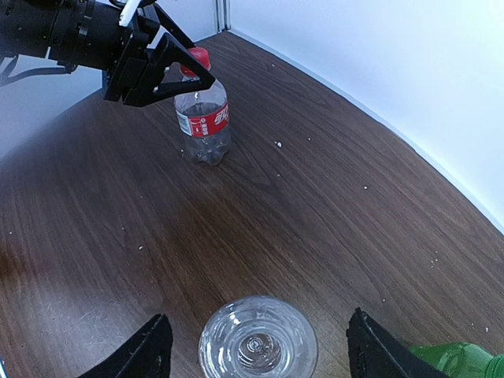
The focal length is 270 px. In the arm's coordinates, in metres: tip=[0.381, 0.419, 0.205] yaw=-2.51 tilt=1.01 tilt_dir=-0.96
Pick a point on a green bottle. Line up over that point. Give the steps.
Green bottle: at (461, 353)
Spot straight below the gripper: (258, 334)
Gap right in the picture ≈ 0.163 m
Gap up in the picture ≈ -0.040 m
Picture right, in the arm's axes = (cos(yaw), sin(yaw)) = (cos(-2.51), sin(-2.51)) = (-0.807, -0.590)
Picture up, in the arm's axes = (-sin(yaw), cos(yaw)) = (0.590, -0.807)
Move = gap right * picture right + gap up * picture up = 0.163 * (-0.807, -0.590) + (-0.040) * (0.590, -0.807) = (-0.155, -0.064) m
New position = tip + move = (0.381, 0.419) + (-0.155, -0.064) = (0.226, 0.355) m
Distance to move = sqrt((-0.155)^2 + (-0.064)^2) = 0.168 m
Lined up already (within 0.02 m)? 0.168 >= 0.02, so no
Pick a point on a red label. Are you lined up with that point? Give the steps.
Red label: at (209, 125)
Spot straight below the gripper: (258, 334)
Gap right in the picture ≈ -0.052 m
Gap up in the picture ≈ 0.219 m
Picture right, in the arm's axes = (cos(yaw), sin(yaw)) = (cos(-2.51), sin(-2.51)) = (-0.807, -0.590)
Picture up, in the arm's axes = (-sin(yaw), cos(yaw)) = (0.590, -0.807)
Move = gap right * picture right + gap up * picture up = -0.052 * (-0.807, -0.590) + 0.219 * (0.590, -0.807) = (0.171, -0.146) m
New position = tip + move = (0.381, 0.419) + (0.171, -0.146) = (0.552, 0.273) m
Distance to move = sqrt(0.171^2 + (-0.146)^2) = 0.225 m
Lined up (within 0.02 m)? 0.225 >= 0.02, so no
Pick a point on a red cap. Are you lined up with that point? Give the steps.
Red cap: at (205, 61)
Spot straight below the gripper: (258, 334)
Gap right in the picture ≈ -0.049 m
Gap up in the picture ≈ 0.236 m
Picture right, in the arm's axes = (cos(yaw), sin(yaw)) = (cos(-2.51), sin(-2.51)) = (-0.807, -0.590)
Picture up, in the arm's axes = (-sin(yaw), cos(yaw)) = (0.590, -0.807)
Move = gap right * picture right + gap up * picture up = -0.049 * (-0.807, -0.590) + 0.236 * (0.590, -0.807) = (0.179, -0.162) m
New position = tip + move = (0.381, 0.419) + (0.179, -0.162) = (0.560, 0.257) m
Distance to move = sqrt(0.179^2 + (-0.162)^2) = 0.241 m
Lined up (within 0.02 m)? 0.241 >= 0.02, so no
